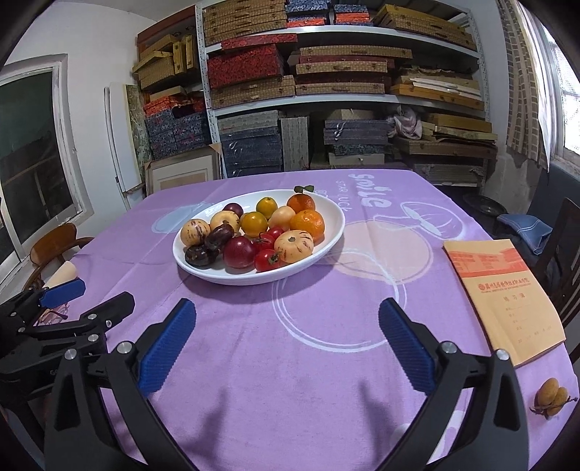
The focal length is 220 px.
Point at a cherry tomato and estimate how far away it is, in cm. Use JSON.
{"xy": [266, 261], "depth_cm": 24.5}
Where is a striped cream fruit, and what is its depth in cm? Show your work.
Pixel: (294, 246)
Endpoints: (277, 254), (312, 236)
Apparent span = √((312 - 277)² + (254 - 236)²) = 39 px
True span ≈ 4.6 cm
Distance from the camera = focal length × true span / apparent span = 220 × 4.6 / 39 = 25.9 cm
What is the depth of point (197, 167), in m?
1.322
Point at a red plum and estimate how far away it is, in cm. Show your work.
Pixel: (239, 252)
Endpoints: (239, 236), (239, 268)
Apparent span = 268 - 236 = 32 px
True span ≈ 3.9 cm
Distance from the camera = focal length × true span / apparent span = 220 × 3.9 / 32 = 26.8 cm
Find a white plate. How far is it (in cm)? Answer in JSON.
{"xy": [308, 261], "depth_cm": 23.3}
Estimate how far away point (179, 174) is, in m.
1.353
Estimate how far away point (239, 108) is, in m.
1.191
